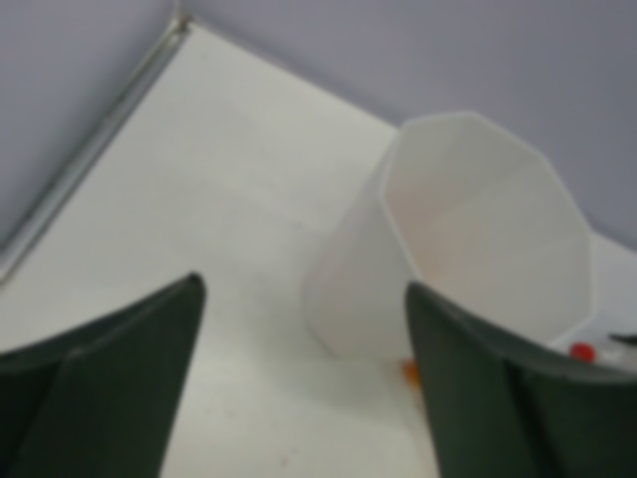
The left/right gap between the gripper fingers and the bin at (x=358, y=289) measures 4 cm to the right.
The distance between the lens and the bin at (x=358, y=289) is 36 cm.
